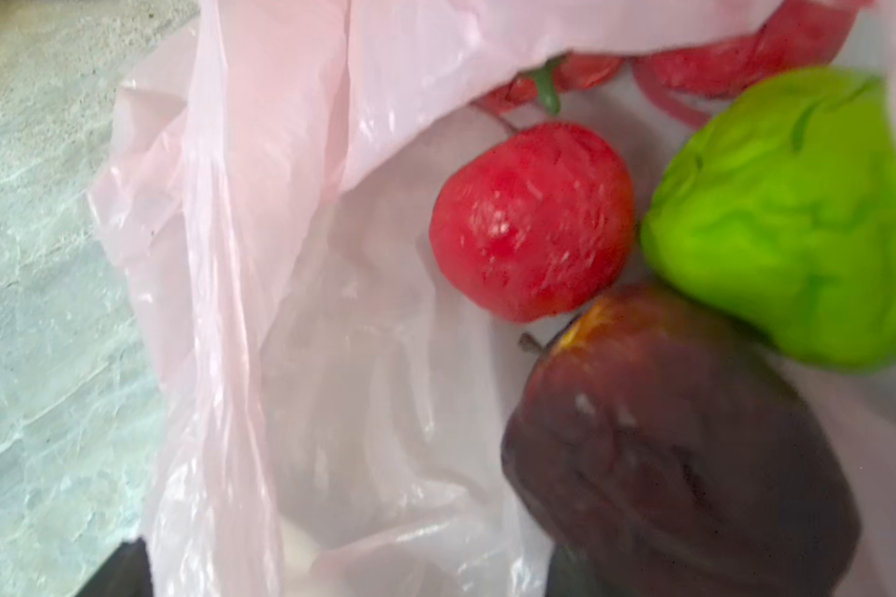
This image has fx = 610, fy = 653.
- If the box drawn around the wrinkled green fruit seen at (x=784, y=233) is expanded until it covers the bright red fruit seen at (x=536, y=210) too, which vertical edge of the box stays where it was, the right or left one?
- Right
- If you traced a finger across the picture starting from its right side, would it hit the bright red fruit seen at (x=536, y=210) after the wrinkled green fruit seen at (x=784, y=233)?
- Yes
